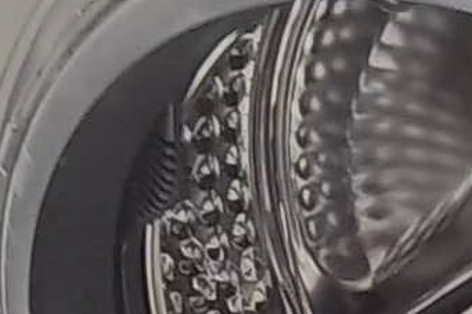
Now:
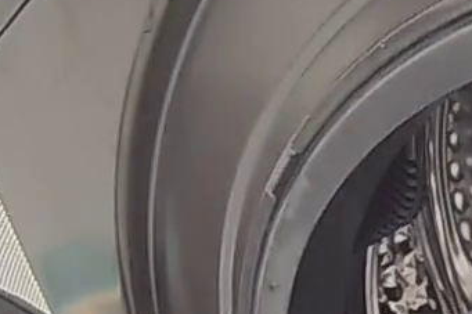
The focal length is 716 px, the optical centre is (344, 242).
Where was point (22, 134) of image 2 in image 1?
out of view
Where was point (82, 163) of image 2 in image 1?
out of view
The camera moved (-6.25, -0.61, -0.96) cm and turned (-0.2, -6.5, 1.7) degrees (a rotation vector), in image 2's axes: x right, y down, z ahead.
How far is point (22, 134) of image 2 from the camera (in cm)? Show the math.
Match in image 1: out of view, so can't triangulate
Depth ≈ 33.0 cm
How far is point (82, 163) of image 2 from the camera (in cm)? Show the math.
Match in image 1: out of view, so can't triangulate
Depth ≈ 30.7 cm
